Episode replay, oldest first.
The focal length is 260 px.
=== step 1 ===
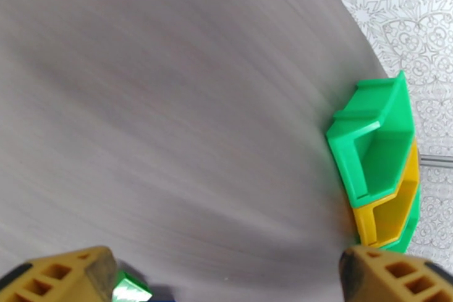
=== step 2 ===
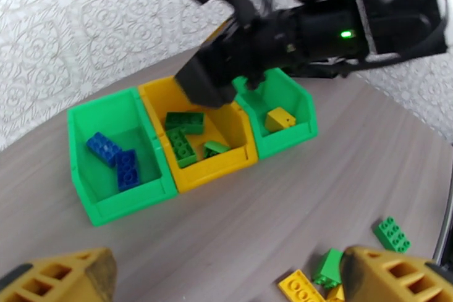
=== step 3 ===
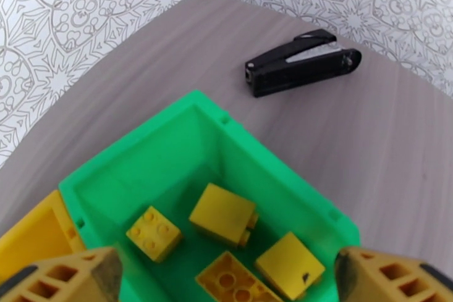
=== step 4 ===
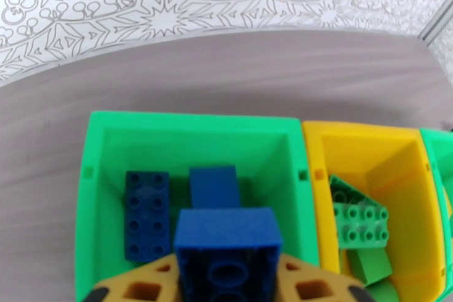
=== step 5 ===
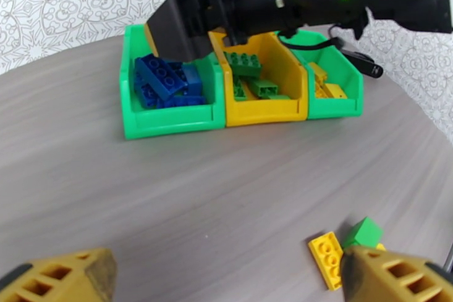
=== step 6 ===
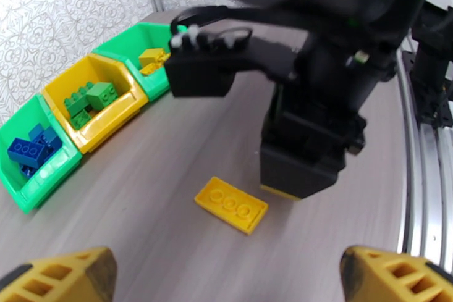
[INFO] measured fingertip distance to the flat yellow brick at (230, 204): 5.9in
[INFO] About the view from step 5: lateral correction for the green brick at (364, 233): right
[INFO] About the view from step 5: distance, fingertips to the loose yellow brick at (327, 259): 8.0in
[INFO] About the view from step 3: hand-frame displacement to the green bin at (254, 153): 0.7in to the right, 0.3in up, 2.9in forward
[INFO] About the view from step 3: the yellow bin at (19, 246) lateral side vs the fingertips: left
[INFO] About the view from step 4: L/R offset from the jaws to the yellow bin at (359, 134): 3.4in to the right
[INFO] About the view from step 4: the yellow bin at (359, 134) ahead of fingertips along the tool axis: 3.1in
